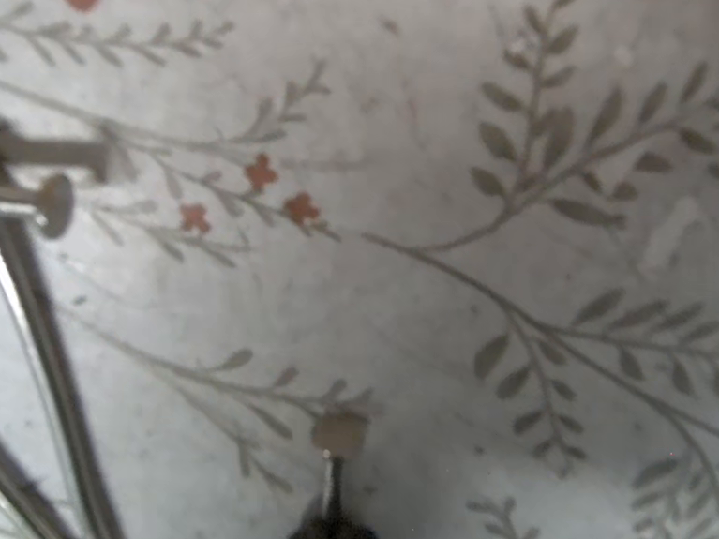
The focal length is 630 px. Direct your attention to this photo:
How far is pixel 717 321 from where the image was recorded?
0.285 ft

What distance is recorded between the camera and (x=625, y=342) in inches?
3.46

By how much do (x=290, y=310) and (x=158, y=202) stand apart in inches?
0.84

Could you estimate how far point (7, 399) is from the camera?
8.9 centimetres

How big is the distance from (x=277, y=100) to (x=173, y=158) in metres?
0.014

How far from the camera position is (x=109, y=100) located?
7.1cm

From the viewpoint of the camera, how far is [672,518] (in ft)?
0.334

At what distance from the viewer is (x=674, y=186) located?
78 mm

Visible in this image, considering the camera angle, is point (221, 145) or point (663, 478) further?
point (663, 478)

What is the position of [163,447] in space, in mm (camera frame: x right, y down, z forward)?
(-29, 23, 93)

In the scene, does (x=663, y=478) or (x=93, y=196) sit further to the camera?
(x=663, y=478)

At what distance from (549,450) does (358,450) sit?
28 mm

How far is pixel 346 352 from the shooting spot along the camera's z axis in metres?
0.087

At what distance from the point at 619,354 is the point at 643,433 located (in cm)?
1.4

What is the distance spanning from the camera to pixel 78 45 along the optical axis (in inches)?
2.70

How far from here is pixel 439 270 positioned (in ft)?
0.270

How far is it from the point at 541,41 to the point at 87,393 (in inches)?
2.89

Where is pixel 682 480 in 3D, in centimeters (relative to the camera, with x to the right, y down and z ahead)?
(4.8, 2.9, 9.9)

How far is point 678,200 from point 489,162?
2.4 centimetres

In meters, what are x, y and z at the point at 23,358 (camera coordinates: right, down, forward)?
(-0.046, 0.011, 0.086)
